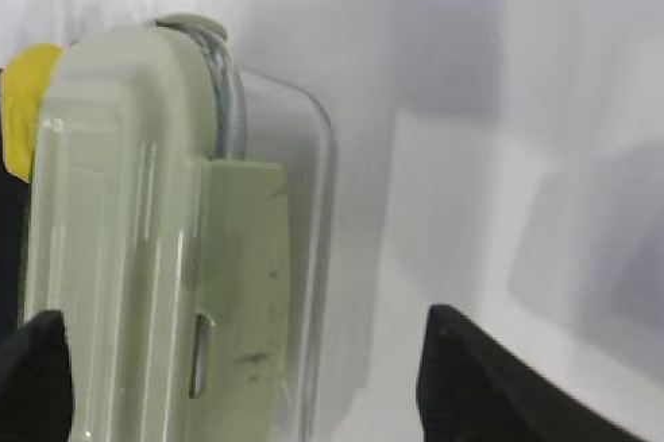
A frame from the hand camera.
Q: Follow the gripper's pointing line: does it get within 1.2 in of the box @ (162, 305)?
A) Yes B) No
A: A
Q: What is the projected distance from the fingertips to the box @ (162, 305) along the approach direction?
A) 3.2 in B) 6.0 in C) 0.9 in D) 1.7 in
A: C
